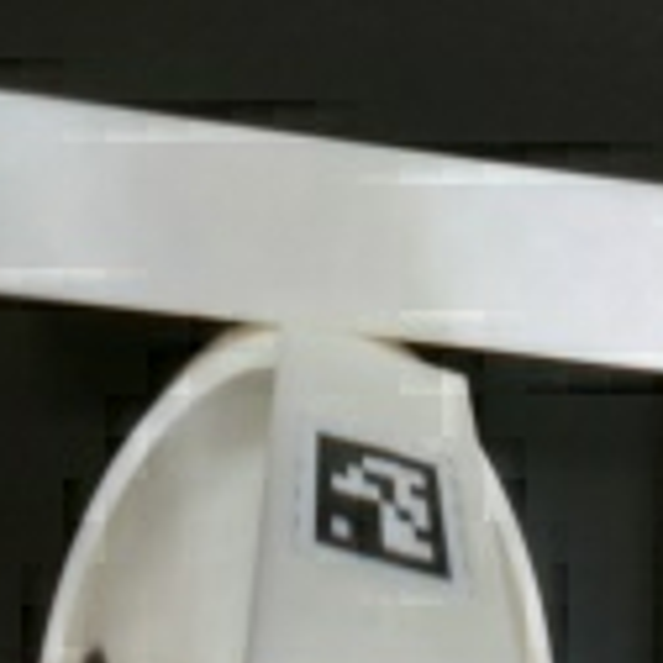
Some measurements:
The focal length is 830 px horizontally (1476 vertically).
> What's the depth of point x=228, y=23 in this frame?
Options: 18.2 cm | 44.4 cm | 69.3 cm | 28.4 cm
18.2 cm
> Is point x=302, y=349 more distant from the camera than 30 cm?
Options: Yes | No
No
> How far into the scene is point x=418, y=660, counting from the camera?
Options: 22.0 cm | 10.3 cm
10.3 cm
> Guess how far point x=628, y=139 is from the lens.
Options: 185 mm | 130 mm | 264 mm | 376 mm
185 mm
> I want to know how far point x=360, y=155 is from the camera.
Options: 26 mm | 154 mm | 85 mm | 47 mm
154 mm
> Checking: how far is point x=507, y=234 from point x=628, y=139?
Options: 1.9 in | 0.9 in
1.9 in
